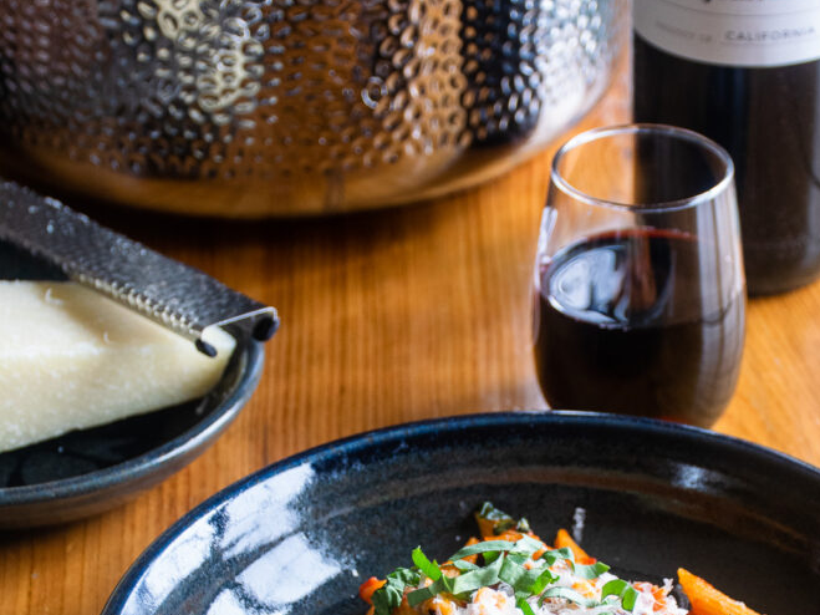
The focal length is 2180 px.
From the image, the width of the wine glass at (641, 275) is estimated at 6.2 cm.
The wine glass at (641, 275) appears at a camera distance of 64.7 cm.
